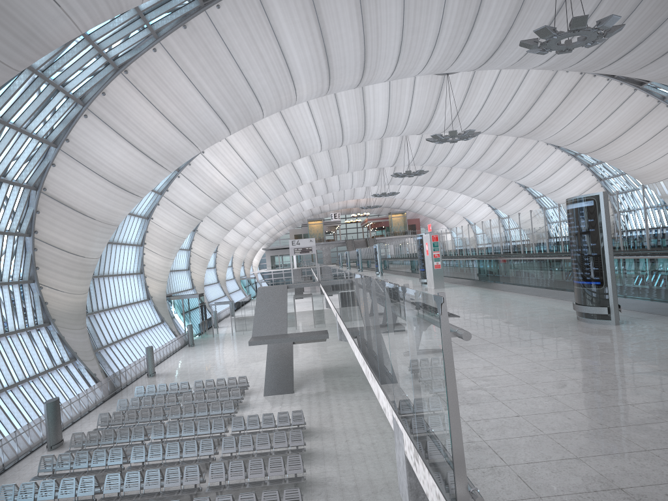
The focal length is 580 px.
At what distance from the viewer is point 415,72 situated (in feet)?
112

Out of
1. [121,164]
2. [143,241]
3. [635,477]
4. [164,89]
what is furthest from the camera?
[143,241]

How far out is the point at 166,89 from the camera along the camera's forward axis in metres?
26.7

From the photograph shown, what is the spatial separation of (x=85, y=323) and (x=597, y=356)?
31.1m

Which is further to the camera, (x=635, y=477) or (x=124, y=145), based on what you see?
(x=124, y=145)

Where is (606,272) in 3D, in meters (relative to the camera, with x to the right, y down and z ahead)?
(3.83, 0.31, 8.13)

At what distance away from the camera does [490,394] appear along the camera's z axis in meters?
4.96

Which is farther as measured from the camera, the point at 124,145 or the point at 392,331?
the point at 124,145

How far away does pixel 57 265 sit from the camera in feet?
96.1

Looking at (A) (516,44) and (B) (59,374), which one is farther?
(A) (516,44)

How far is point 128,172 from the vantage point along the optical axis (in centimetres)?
2940

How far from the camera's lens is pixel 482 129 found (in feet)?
170

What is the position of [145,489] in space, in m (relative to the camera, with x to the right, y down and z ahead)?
(-5.52, 7.01, 16.95)

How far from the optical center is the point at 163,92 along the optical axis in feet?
88.0

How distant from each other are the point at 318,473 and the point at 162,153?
63.6ft

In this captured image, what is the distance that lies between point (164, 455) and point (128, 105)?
15868 millimetres

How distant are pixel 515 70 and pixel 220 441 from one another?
115 ft

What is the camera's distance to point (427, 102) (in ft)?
151

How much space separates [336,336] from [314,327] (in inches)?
292

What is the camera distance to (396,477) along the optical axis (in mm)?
16163

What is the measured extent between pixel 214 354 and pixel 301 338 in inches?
730

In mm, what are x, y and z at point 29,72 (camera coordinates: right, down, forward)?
(-10910, -6383, 20695)

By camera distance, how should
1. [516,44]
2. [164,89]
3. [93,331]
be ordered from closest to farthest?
[164,89]
[516,44]
[93,331]
